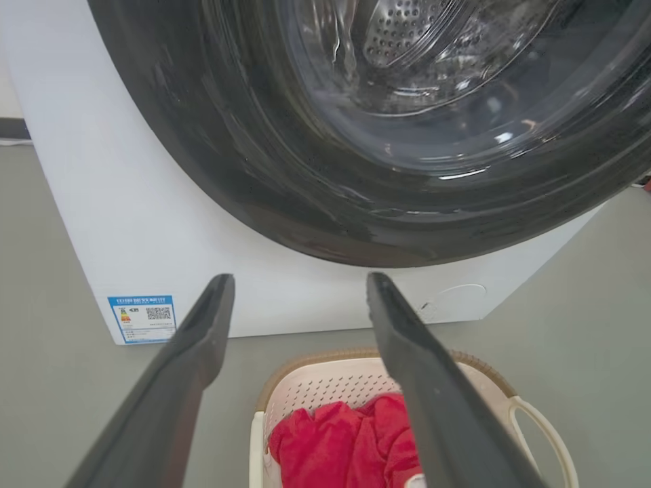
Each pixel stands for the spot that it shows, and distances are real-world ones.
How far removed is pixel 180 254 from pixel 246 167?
0.452ft

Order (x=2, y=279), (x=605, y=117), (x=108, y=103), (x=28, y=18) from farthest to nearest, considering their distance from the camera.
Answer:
(x=2, y=279), (x=605, y=117), (x=108, y=103), (x=28, y=18)

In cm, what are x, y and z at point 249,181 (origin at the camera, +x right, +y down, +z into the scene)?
(-5.9, -4.9, 25.2)

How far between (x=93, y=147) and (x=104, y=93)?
44 mm

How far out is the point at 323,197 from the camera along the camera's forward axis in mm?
285

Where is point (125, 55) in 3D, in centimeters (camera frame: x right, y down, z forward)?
(-10.9, -10.3, 16.8)

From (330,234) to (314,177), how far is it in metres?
0.062

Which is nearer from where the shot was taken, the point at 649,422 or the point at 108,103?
the point at 108,103

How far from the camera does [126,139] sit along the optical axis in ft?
0.739

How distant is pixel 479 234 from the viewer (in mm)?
336

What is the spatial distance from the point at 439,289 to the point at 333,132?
0.314 metres

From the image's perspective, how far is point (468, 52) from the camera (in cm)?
27.3

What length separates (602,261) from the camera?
796mm

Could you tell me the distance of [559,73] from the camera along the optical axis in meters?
0.286

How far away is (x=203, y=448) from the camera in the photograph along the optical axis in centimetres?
38.7

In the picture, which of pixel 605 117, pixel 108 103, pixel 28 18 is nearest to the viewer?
pixel 28 18

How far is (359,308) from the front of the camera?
18.95 inches

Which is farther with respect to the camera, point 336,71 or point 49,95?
point 336,71

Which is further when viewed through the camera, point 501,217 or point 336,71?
point 501,217

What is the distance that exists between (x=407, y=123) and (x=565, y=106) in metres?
0.140

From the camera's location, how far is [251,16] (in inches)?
7.37

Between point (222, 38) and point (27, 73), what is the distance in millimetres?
122

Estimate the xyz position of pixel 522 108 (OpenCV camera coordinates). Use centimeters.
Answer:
(17.6, -12.2, 30.1)
